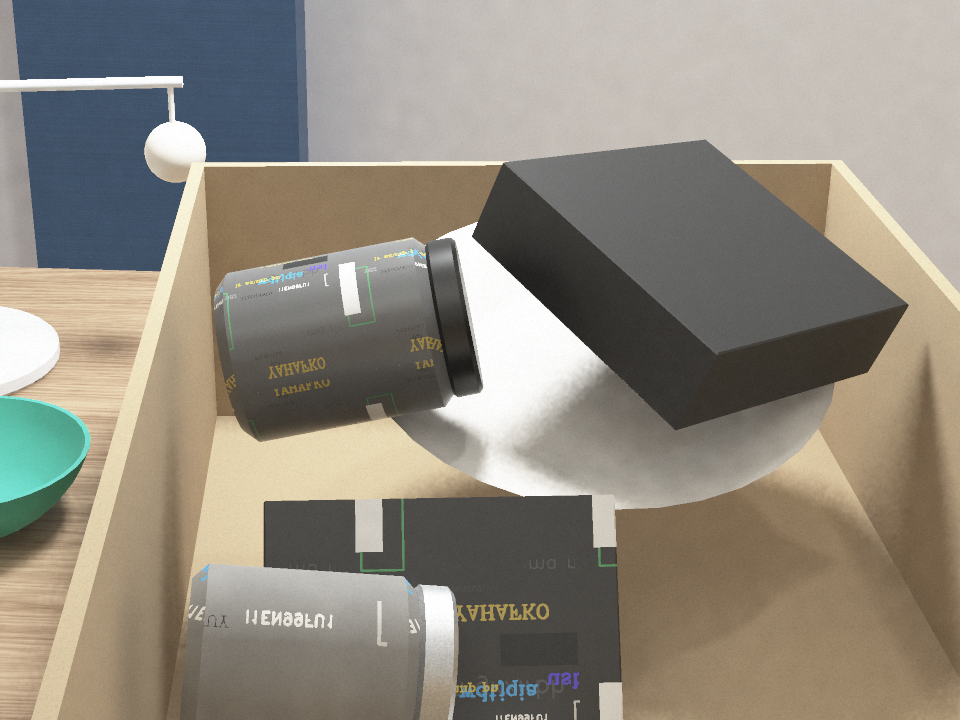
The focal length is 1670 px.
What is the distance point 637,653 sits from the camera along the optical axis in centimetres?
83.8

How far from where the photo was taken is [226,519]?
95.4 cm

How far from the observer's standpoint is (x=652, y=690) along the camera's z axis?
80.9 cm

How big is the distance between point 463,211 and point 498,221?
197 mm

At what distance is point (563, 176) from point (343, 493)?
0.840 feet

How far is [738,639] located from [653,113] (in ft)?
7.427

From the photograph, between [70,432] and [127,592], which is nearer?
[127,592]

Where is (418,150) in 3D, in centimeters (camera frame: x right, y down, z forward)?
(-11.2, -38.1, 304.6)

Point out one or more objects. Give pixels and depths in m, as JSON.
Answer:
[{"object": "ball", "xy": [174, 151], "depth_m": 1.078}, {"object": "box", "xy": [686, 276], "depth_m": 0.799}]

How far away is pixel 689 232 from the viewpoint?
32.96 inches

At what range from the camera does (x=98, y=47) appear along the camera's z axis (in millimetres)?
2686

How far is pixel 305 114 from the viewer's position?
280.4 cm

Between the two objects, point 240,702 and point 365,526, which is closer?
point 240,702

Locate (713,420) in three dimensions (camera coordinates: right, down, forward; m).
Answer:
(0.122, 0.032, 0.878)

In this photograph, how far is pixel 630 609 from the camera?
2.870ft

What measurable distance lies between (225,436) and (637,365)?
0.355 meters

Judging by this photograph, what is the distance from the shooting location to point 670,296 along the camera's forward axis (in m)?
0.777

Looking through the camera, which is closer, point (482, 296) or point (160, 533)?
point (160, 533)
